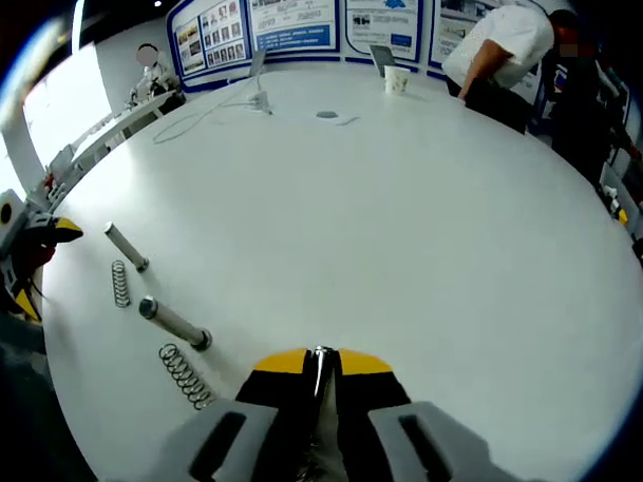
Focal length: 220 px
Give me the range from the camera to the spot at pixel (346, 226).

183 millimeters.

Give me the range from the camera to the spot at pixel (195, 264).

164 millimeters.

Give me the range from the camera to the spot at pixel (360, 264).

159 millimeters.

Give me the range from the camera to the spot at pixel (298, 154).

262 millimeters.

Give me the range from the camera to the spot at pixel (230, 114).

409 millimeters.

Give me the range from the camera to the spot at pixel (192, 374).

107 millimeters.

